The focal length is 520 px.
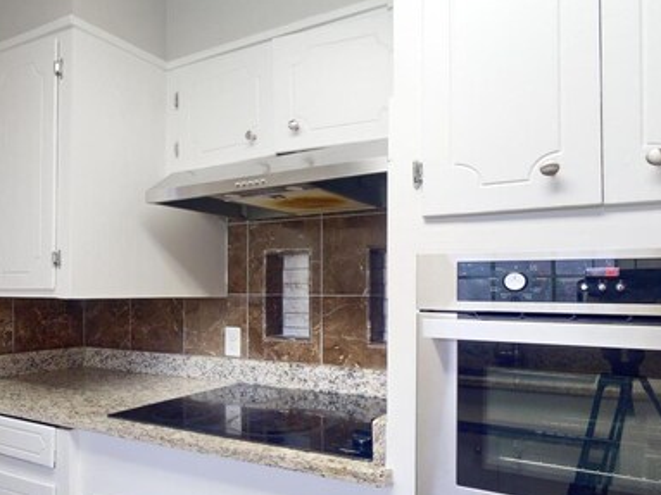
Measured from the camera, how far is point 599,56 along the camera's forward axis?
987 millimetres

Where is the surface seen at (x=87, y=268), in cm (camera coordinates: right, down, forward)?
(-82, 7, 176)

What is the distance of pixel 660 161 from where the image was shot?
2.96 ft

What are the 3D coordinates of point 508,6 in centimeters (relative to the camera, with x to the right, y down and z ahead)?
(35, -48, 107)

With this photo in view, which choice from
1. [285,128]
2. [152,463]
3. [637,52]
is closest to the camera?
[637,52]

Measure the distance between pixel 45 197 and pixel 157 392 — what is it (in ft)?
2.59

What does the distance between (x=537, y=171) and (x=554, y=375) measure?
39 cm

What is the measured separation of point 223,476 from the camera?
1.34 meters

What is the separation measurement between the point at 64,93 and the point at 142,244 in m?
0.56

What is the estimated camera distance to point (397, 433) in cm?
112

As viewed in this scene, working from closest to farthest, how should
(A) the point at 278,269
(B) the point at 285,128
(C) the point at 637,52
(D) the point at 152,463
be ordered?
(C) the point at 637,52 < (D) the point at 152,463 < (B) the point at 285,128 < (A) the point at 278,269

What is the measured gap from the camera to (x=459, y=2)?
1.13 meters

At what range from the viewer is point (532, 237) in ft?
3.37

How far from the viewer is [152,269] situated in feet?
6.41

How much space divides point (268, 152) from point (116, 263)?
669mm

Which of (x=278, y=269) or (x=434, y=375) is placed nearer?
(x=434, y=375)

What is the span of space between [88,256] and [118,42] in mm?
759

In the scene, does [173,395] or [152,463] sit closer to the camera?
[152,463]

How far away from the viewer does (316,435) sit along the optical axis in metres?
1.39

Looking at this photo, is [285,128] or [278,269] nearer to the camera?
[285,128]

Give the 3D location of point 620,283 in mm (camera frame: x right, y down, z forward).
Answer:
(518, 67, 934)

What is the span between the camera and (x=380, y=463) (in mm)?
1136

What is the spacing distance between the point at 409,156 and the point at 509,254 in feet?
1.01
